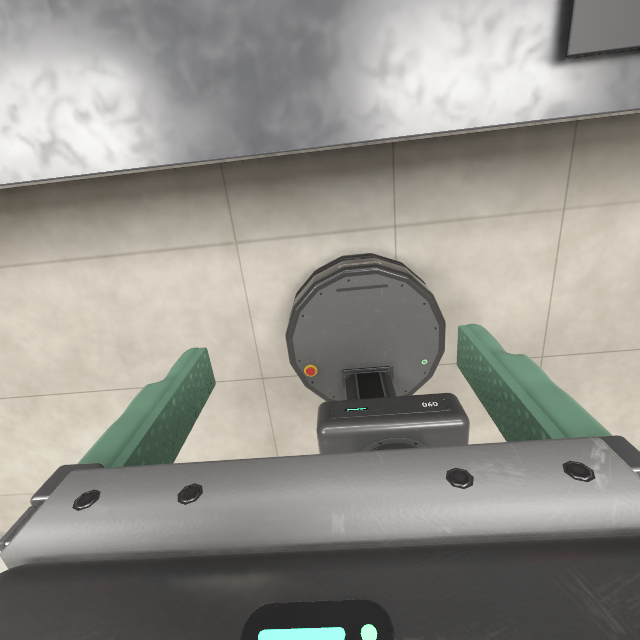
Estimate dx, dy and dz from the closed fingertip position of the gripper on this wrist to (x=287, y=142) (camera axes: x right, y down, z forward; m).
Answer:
(-0.040, -0.205, 0.219)

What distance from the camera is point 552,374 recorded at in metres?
1.545

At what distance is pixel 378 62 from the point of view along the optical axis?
0.352 m

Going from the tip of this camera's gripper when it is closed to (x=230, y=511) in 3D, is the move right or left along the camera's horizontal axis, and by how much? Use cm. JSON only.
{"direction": "left", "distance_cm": 2.1}

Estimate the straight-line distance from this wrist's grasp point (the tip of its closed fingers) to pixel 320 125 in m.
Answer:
0.305

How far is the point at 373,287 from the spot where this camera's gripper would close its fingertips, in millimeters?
1015

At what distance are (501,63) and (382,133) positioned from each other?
12.7 centimetres

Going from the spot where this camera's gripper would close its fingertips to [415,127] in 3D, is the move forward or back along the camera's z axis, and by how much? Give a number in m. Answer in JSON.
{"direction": "forward", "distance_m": 0.210}

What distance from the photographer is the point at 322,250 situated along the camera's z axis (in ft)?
4.488

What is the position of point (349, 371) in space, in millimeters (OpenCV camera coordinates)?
(104, 182, 1272)

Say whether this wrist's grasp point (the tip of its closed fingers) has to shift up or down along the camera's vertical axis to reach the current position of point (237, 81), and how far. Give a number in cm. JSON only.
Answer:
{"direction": "up", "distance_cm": 25.6}

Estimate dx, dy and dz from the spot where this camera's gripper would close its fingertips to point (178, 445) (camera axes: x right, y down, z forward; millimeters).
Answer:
(-56, 29, -35)

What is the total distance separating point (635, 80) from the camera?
352 millimetres

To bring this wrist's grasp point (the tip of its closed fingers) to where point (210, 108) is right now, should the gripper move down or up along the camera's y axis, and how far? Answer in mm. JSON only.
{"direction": "up", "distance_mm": 235}

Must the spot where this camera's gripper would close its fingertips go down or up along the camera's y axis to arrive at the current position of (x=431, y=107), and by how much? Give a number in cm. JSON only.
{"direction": "up", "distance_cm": 23.2}

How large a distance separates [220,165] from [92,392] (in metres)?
1.182

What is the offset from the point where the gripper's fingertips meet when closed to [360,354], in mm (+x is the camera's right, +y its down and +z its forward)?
(136, 104, 1090)

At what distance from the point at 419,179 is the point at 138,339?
1.294 meters

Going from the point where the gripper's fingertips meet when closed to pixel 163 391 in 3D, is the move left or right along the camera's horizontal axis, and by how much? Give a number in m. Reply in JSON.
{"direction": "left", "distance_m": 0.061}

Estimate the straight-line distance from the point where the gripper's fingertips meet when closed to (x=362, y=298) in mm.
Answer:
1023
